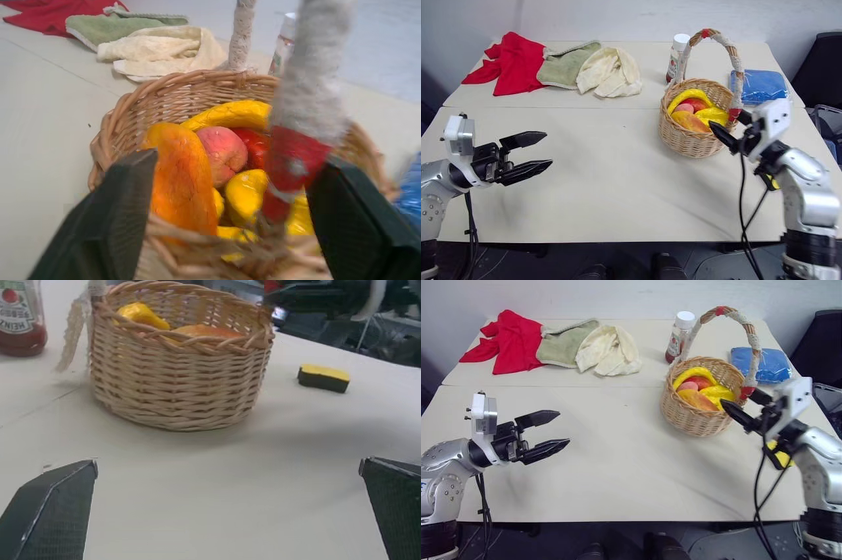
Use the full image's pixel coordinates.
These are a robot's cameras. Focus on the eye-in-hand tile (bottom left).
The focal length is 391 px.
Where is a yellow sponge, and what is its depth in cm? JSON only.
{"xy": [323, 378], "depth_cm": 54.2}
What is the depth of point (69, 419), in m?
0.36
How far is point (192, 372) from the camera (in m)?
0.34
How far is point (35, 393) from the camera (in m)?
0.40
